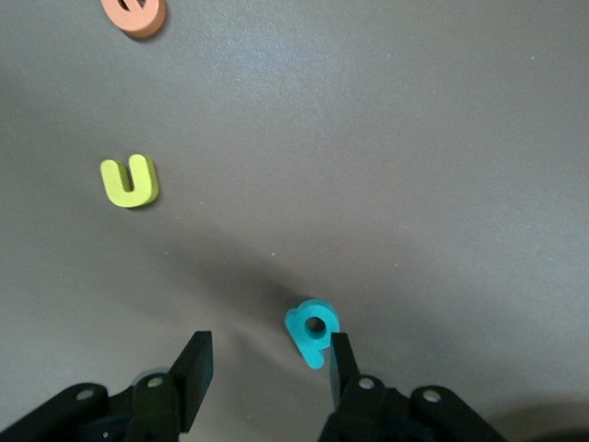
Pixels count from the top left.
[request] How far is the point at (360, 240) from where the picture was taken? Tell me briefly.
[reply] Estimated at 0.178 m.
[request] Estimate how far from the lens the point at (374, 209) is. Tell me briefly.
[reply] Approximately 0.176 m.
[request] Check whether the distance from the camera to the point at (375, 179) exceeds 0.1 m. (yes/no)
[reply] yes
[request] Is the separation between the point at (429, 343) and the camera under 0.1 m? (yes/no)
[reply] no
